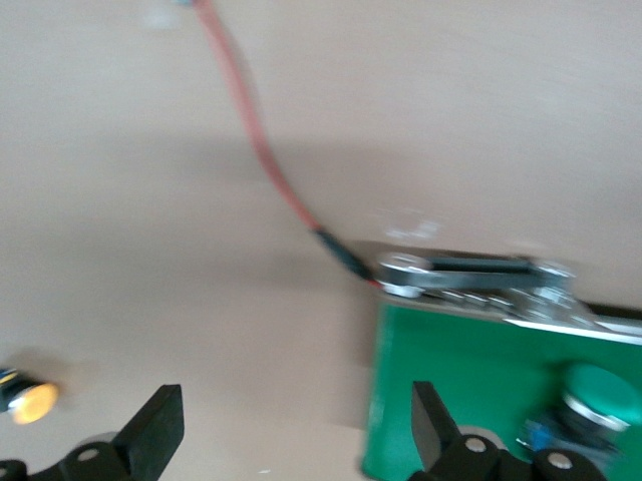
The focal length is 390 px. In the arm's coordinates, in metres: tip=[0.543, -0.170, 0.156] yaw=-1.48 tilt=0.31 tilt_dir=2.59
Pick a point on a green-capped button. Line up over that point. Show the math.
Green-capped button: at (607, 395)
Where the gripper would land: (348, 257)
Gap right in the picture ≈ 0.169 m
Gap up in the picture ≈ -0.056 m
Picture right, in the arm's axes = (cos(yaw), sin(yaw)) = (cos(-1.48), sin(-1.48)) = (0.091, -0.996)
Picture up, in the arm's axes = (-sin(yaw), cos(yaw)) = (0.996, 0.091)
Move = gap right * picture right + gap up * picture up = 0.169 * (0.091, -0.996) + (-0.056) * (0.996, 0.091) = (-0.040, -0.173) m
Target = tip + move = (0.543, -0.170) + (-0.040, -0.173) = (0.503, -0.343) m
Length of the move = sqrt((-0.040)^2 + (-0.173)^2) = 0.178 m
Lined up before the move (within 0.02 m)? 0.178 >= 0.02, so no
